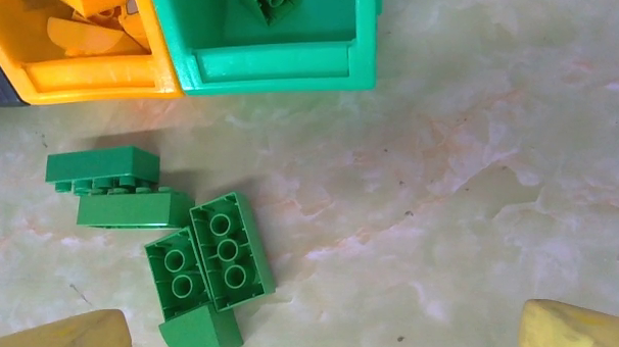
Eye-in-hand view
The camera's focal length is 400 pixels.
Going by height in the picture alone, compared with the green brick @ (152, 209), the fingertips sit lower.
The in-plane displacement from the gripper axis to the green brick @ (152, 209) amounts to 0.099 m to the left and 0.050 m down.
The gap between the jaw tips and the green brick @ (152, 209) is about 0.176 m.
